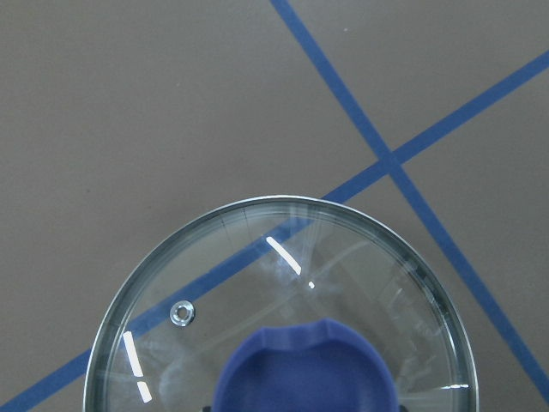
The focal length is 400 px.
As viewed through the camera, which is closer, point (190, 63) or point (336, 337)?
point (336, 337)

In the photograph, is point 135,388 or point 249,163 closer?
point 135,388

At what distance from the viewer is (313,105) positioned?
256 mm

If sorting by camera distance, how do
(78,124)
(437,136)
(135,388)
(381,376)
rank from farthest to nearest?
(437,136) > (78,124) > (135,388) > (381,376)

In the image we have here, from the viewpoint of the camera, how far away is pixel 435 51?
0.269 m

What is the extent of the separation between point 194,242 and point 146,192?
0.046 m

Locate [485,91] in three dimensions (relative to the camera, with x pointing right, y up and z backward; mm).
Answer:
(143, 79, -269)

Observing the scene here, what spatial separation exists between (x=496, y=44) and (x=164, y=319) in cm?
28.2

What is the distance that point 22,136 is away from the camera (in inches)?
9.27

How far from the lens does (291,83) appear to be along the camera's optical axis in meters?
0.256

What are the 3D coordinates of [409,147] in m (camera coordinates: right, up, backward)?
(0.088, 0.039, -0.258)

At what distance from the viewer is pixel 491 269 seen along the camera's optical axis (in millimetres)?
253

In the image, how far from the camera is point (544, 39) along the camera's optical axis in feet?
0.915

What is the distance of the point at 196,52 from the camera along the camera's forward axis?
25.3cm

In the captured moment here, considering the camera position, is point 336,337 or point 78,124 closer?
point 336,337

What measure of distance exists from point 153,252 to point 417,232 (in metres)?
0.159

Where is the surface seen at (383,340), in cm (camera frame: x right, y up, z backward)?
(6.1, -7.5, -22.4)

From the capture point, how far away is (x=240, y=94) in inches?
9.92

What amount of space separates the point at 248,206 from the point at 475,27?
0.205 meters

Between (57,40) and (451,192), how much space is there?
265 mm

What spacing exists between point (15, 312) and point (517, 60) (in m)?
0.357

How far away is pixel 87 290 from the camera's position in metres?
0.228

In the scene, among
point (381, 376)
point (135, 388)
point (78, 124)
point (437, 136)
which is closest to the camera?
point (381, 376)
